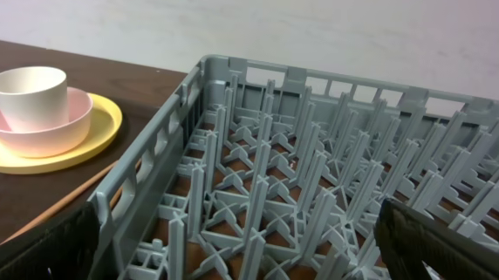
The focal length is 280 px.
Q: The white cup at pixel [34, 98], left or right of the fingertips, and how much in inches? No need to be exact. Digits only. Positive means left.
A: +8
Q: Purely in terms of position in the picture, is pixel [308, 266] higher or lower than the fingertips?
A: lower
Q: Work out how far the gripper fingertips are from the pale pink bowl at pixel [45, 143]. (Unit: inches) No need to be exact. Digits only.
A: 12
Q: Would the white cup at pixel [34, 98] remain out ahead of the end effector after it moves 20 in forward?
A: no
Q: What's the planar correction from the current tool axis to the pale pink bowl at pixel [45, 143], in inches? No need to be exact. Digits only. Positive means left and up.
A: +9, -3
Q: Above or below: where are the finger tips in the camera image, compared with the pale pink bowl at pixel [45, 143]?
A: below
